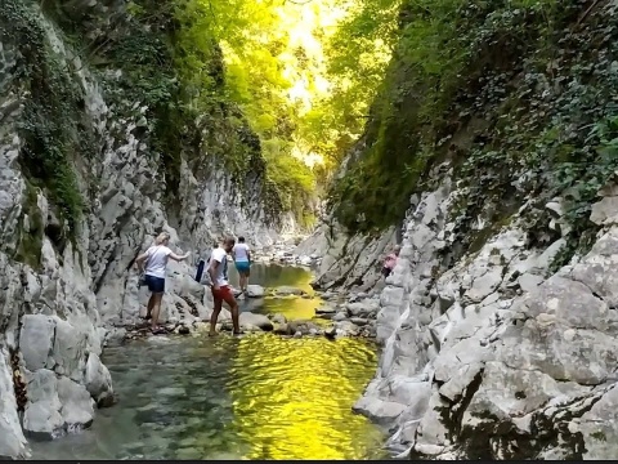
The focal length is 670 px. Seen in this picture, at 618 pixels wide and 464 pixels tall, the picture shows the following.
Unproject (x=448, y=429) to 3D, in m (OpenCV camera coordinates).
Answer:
(1.14, 1.62, 5.57)

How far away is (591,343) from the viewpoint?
17.3ft

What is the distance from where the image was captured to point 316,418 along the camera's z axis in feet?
25.7

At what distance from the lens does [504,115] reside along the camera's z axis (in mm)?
11403

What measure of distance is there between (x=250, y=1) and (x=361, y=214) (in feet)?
27.8

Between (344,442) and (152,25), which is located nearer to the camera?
(344,442)

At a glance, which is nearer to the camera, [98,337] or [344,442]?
[344,442]

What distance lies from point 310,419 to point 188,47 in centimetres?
1552

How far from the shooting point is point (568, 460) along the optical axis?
14.6ft

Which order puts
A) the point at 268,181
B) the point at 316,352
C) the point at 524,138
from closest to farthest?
the point at 524,138 → the point at 316,352 → the point at 268,181

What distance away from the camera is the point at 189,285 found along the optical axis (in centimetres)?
1642

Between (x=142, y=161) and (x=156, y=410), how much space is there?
8879 millimetres

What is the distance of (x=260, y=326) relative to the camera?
14.1 meters

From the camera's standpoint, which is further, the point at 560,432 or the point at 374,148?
the point at 374,148

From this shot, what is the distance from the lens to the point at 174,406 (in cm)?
820

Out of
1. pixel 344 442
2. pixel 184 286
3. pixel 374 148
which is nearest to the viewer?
pixel 344 442

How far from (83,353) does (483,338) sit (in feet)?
15.2

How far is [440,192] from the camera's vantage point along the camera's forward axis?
12748 millimetres

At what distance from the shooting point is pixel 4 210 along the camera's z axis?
7455mm

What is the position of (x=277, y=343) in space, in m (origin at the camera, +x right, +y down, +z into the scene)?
(-0.59, 2.08, 12.56)

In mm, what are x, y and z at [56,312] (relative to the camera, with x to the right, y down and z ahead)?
(-3264, 1039, 8527)

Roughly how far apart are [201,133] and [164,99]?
7301 mm

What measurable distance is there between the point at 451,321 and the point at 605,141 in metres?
2.55
